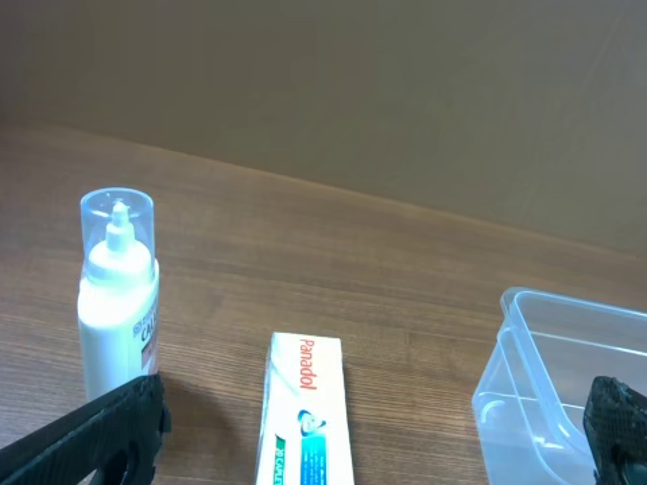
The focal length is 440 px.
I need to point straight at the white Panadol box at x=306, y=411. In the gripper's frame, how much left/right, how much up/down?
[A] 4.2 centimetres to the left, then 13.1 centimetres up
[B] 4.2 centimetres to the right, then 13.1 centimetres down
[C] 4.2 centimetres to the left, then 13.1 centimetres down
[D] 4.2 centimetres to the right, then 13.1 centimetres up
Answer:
C
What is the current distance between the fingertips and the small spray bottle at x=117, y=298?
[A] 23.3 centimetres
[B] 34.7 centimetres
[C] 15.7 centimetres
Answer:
C
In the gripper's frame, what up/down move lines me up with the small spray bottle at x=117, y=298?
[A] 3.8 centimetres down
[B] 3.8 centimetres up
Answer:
A
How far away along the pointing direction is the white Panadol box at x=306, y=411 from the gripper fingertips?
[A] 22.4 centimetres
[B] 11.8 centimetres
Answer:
B
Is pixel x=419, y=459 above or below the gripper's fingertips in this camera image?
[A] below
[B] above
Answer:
A
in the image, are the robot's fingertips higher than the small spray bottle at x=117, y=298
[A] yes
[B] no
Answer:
B
